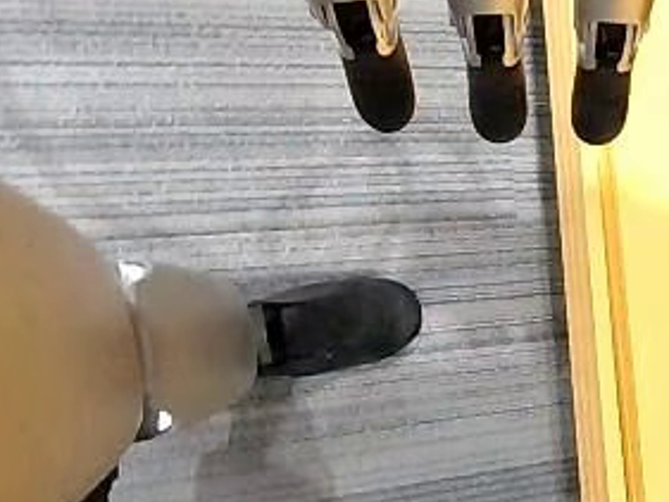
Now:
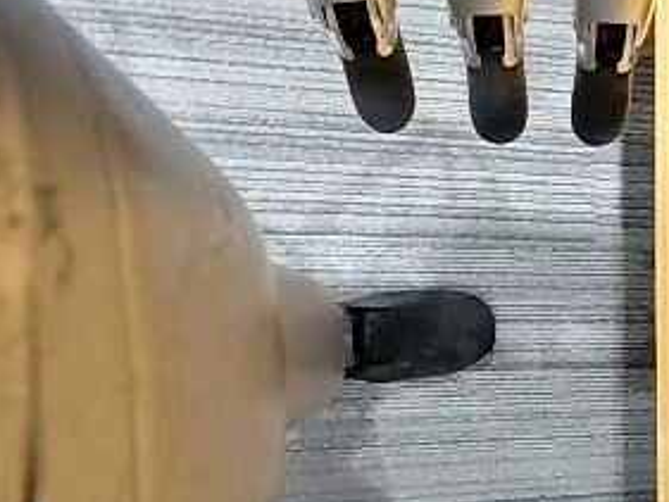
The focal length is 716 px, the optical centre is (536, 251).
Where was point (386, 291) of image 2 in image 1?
[305, 284]
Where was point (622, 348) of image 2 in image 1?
[551, 320]
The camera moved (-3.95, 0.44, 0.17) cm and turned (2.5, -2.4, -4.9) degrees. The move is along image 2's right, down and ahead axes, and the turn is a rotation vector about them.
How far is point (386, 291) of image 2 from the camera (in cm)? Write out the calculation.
Same point in image 1: (305, 284)
Lens distortion: small
With the camera's turn undone = (305, 284) rotated by (-2.5, 2.4, 4.9) degrees = (334, 296)
Shift in x = 334 - 386 = -52 px
Pixels from centre = 334 - 536 = -202 px
Depth = (focal length * move right - pixels from centre * move ahead) / shift = (716 * (-3.95) - (-202) * 0.17) / (-52) = (-2828.2 - (-34.34)) / (-52) = -2793.86 / (-52) = 53.7 cm
